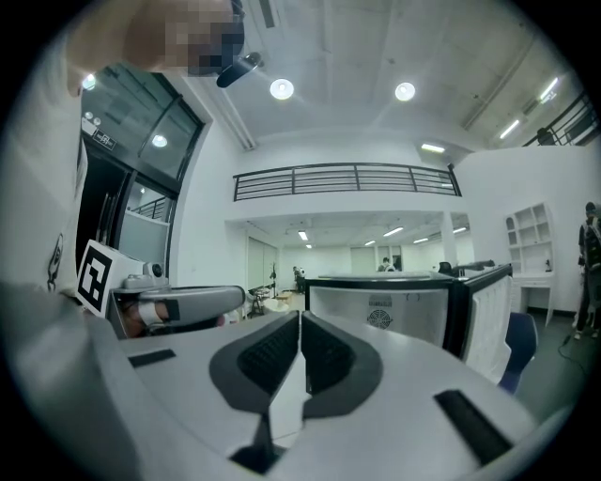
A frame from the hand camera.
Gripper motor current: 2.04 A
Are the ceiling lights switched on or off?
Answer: The ceiling lights are switched on.
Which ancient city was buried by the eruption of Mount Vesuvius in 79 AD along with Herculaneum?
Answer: Pompeii was buried along with Herculaneum by that eruption.
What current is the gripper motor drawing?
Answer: The gripper motor is drawing 2.04 A.
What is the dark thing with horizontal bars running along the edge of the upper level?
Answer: A balcony railing
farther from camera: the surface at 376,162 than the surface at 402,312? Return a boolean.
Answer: true
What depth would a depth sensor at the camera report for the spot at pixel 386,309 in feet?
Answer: 1.5
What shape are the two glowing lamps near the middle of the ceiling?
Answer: Round
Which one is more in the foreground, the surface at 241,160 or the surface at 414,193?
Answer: surface at 414,193
